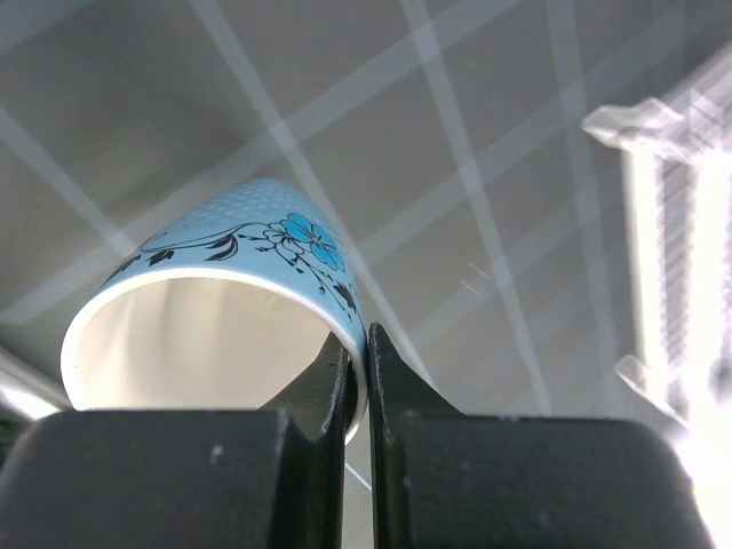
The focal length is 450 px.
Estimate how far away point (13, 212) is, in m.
0.219
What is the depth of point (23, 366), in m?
0.252
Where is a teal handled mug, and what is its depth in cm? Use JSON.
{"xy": [224, 305], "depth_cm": 17.1}
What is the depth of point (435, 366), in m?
0.422
